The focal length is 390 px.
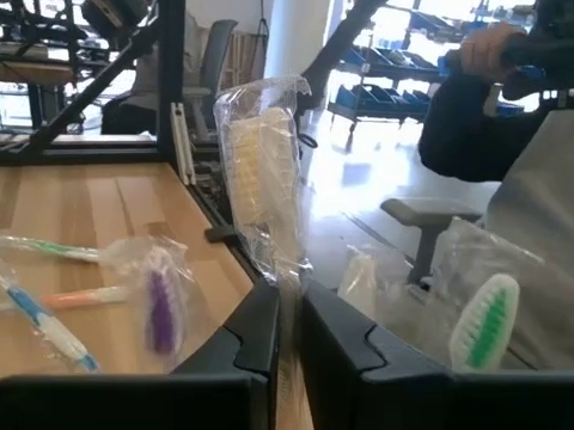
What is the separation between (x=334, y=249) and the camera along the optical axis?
2.263 metres

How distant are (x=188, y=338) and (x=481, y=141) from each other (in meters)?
0.642

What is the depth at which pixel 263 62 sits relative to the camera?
16.431 ft

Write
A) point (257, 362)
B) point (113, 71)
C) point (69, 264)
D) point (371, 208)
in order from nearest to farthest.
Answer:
1. point (257, 362)
2. point (69, 264)
3. point (113, 71)
4. point (371, 208)

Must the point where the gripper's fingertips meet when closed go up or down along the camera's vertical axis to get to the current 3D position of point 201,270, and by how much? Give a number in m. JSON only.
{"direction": "down", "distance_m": 0.039}

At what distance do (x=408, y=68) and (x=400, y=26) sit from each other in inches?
20.44

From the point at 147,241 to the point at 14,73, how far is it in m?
1.673

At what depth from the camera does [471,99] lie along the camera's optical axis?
0.687 metres

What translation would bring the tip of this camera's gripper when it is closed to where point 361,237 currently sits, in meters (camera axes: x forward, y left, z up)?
(2.367, -0.461, -0.119)

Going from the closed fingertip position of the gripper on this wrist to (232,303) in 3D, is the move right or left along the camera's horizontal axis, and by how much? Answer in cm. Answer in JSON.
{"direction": "left", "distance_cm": 5.2}

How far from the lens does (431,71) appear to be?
5.057 meters

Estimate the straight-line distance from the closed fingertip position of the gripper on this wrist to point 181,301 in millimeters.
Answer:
265

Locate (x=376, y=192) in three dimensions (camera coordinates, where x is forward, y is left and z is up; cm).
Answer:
(333.3, -73.9, 18.5)

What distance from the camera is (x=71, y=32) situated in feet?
6.058

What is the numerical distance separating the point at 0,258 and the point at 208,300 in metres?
0.214

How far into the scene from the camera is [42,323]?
280 millimetres

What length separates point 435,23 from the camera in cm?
494.9

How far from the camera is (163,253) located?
410 mm

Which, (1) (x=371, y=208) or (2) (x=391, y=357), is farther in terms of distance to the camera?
(1) (x=371, y=208)

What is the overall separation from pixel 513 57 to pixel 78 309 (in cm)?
60.7

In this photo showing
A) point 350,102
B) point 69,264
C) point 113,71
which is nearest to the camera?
point 69,264

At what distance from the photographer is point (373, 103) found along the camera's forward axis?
4.846 metres

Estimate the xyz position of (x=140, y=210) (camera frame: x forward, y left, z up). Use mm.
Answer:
(504, 196, 6)

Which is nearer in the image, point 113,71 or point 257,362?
point 257,362

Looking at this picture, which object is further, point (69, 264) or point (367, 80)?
point (367, 80)

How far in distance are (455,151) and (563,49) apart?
256mm

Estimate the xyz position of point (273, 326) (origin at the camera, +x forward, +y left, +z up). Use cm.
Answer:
(7.4, 0.3, -2.1)
